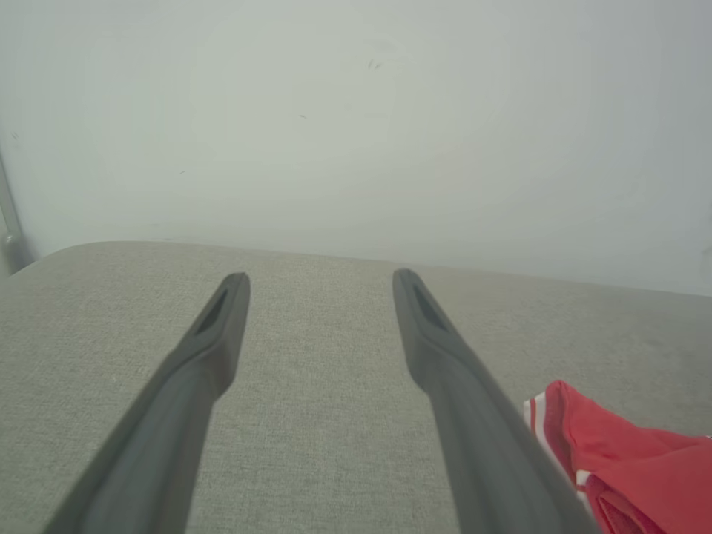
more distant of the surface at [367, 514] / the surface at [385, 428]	the surface at [385, 428]
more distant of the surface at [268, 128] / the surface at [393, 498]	the surface at [268, 128]
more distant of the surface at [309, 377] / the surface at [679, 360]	the surface at [679, 360]
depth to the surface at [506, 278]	20 in
